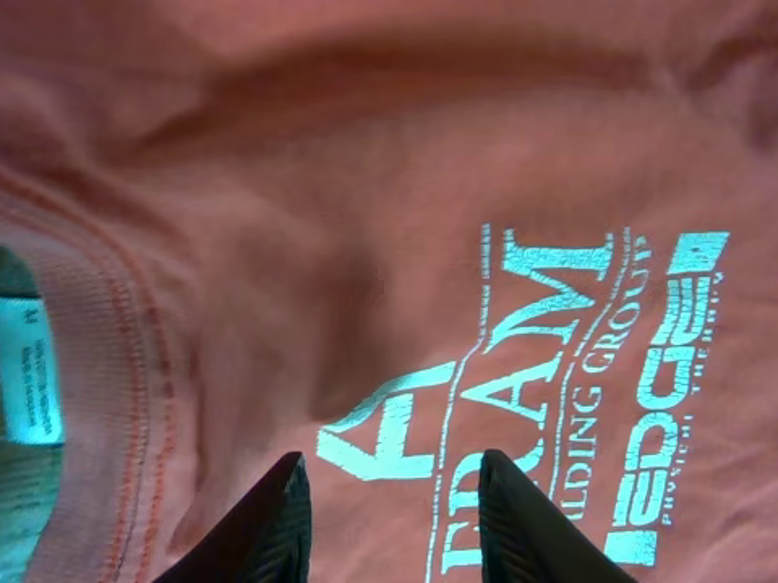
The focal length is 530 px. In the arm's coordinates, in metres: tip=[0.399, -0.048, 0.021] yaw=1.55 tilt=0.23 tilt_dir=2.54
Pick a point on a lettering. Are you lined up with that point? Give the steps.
Lettering: at (559, 357)
Spot straight below the gripper: (378, 403)
Error right in the image: about 0.044 m
Error up in the image: about 0.010 m
Image right, in the arm's axes = (cos(yaw), sin(yaw)) = (cos(1.55), sin(1.55)) = (0.021, 1.000)
Image up, in the arm's axes = (-sin(yaw), cos(yaw)) = (-1.000, 0.021)
Move = error right * image right + error up * image up = 0.044 * (0.021, 1.000) + 0.010 * (-1.000, 0.021) = (-0.009, 0.044) m
New position = tip + move = (0.399, -0.048) + (-0.009, 0.044) = (0.390, -0.004) m
Length of the move = sqrt((-0.009)^2 + 0.044^2) = 0.045 m
Lined up (within 0.02 m)? 0.045 >= 0.02, so no
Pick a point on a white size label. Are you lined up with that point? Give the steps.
White size label: at (25, 373)
Spot straight below the gripper: (378, 403)
Error right in the image: about -0.075 m
Error up in the image: about 0.010 m
Image right, in the arm's axes = (cos(yaw), sin(yaw)) = (cos(1.55), sin(1.55)) = (0.021, 1.000)
Image up, in the arm's axes = (-sin(yaw), cos(yaw)) = (-1.000, 0.021)
Move = error right * image right + error up * image up = -0.075 * (0.021, 1.000) + 0.010 * (-1.000, 0.021) = (-0.012, -0.075) m
New position = tip + move = (0.399, -0.048) + (-0.012, -0.075) = (0.387, -0.123) m
Length of the move = sqrt((-0.012)^2 + (-0.075)^2) = 0.076 m
Lined up (within 0.02 m)? 0.076 >= 0.02, so no
